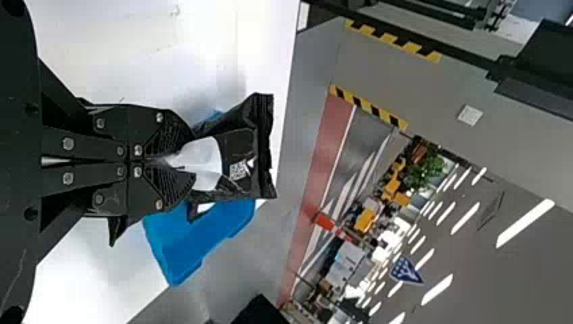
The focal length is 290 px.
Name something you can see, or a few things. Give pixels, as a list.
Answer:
- packet [241, 151]

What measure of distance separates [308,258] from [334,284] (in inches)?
72.26

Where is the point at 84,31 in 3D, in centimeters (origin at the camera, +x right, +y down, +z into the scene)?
(-20.5, -13.1, 29.4)

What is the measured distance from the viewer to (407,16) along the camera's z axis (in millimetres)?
2382

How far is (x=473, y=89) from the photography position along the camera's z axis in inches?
79.99

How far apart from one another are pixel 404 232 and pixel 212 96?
9.197 metres

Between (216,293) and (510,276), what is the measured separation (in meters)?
3.568

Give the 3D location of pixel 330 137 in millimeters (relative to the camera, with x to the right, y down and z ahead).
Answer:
(543, -299, 3660)

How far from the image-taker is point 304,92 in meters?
2.464

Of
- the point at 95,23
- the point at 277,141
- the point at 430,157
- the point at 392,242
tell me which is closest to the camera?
the point at 95,23

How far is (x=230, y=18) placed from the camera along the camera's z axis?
0.431 metres

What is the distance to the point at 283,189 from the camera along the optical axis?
3302 mm

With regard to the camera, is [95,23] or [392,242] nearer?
[95,23]

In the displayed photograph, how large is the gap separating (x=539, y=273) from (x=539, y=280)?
0.342 ft

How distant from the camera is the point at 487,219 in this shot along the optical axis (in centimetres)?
520.2

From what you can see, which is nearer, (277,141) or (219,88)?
(219,88)

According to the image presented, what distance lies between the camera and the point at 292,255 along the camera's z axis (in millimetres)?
5408

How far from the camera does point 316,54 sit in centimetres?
228.1
